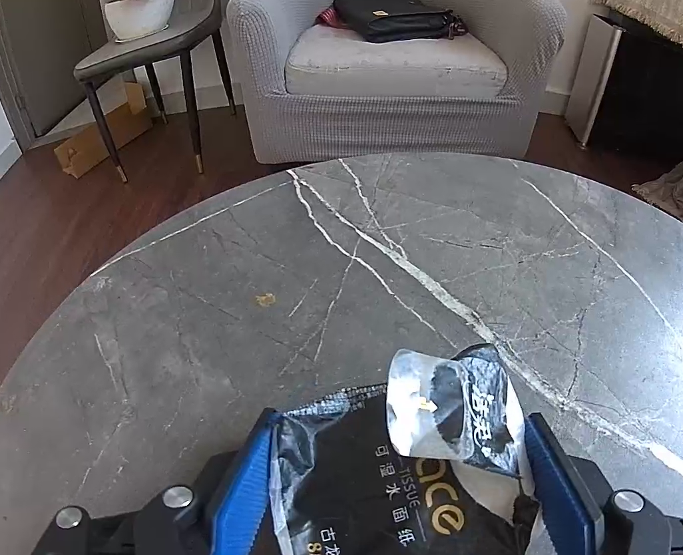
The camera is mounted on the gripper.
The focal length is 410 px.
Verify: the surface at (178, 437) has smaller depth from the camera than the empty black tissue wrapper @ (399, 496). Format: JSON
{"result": false}
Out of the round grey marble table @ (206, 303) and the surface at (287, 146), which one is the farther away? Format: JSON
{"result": "surface at (287, 146)"}
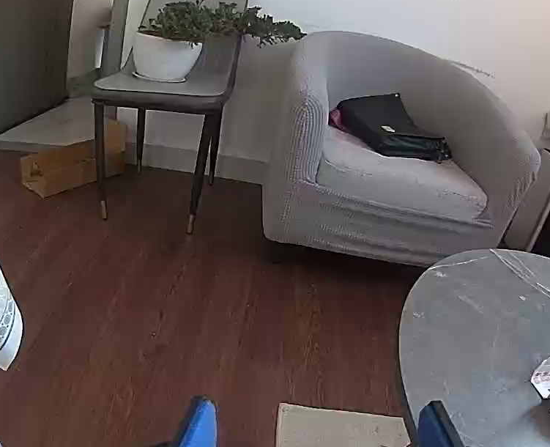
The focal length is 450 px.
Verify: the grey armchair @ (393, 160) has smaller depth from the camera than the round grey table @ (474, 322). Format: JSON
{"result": false}
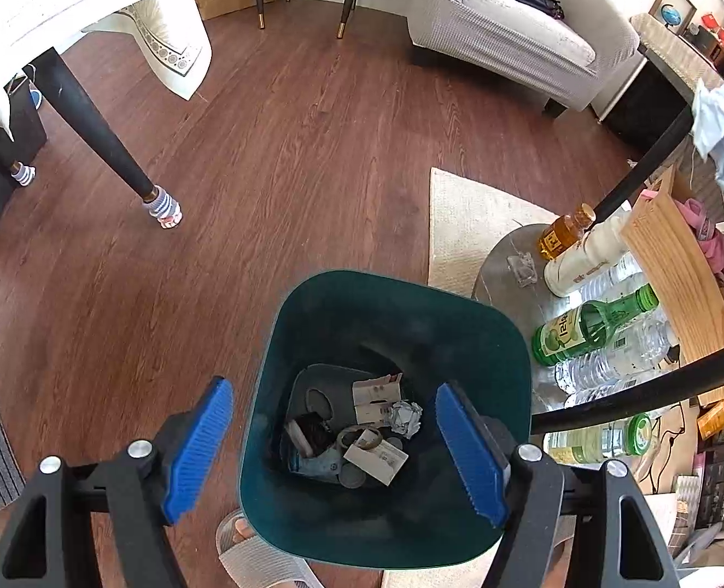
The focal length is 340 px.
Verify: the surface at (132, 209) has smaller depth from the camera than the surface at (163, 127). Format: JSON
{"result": true}
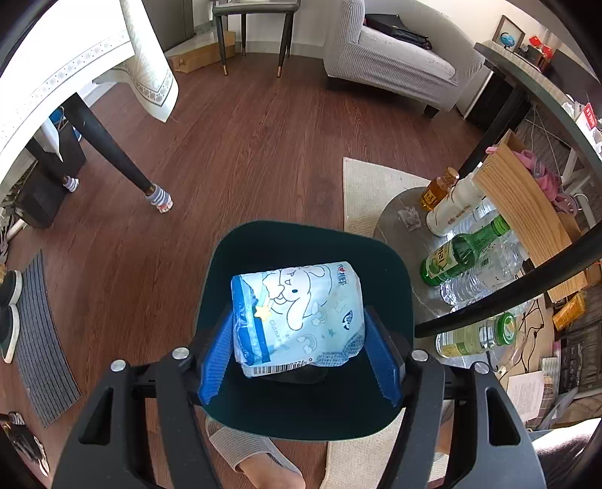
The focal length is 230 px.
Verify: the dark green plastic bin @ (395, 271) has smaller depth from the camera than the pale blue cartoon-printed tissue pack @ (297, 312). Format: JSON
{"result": false}
